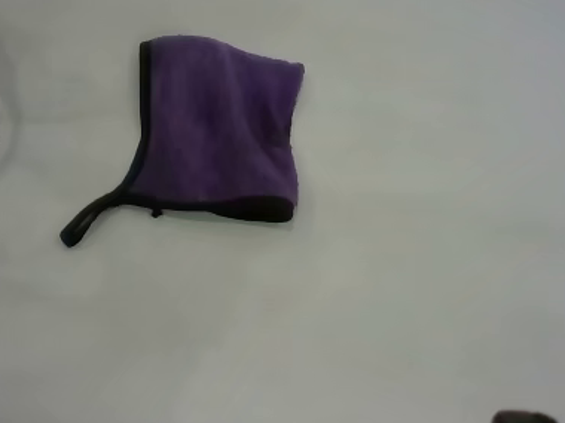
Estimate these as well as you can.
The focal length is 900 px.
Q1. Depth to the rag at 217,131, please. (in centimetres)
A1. 56.9 centimetres

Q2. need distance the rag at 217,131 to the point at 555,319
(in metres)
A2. 0.231 metres

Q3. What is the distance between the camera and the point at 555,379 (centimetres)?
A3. 50.1 centimetres

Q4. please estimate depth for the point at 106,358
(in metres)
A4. 0.492 metres

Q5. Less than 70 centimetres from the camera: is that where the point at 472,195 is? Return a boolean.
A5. True

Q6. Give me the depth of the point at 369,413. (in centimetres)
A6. 48.4 centimetres

